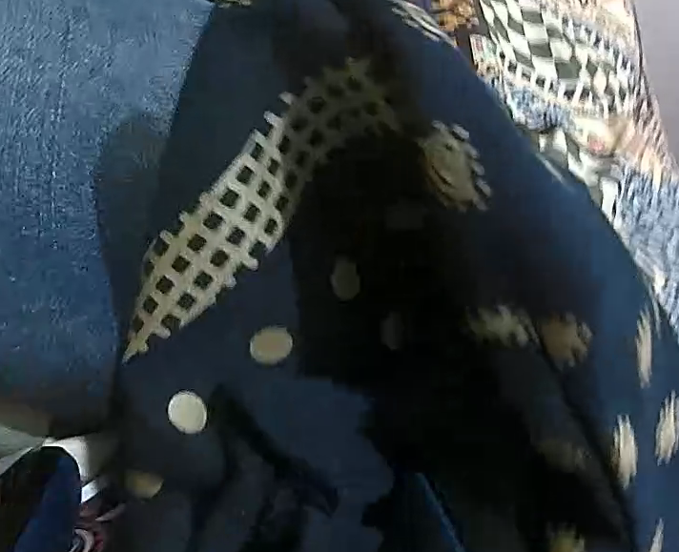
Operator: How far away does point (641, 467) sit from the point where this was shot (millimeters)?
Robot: 88
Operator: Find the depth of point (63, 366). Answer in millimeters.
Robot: 101
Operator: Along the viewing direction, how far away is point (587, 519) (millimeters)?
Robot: 89
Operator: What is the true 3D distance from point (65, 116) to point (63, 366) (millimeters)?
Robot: 52
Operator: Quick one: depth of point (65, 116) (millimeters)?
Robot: 108
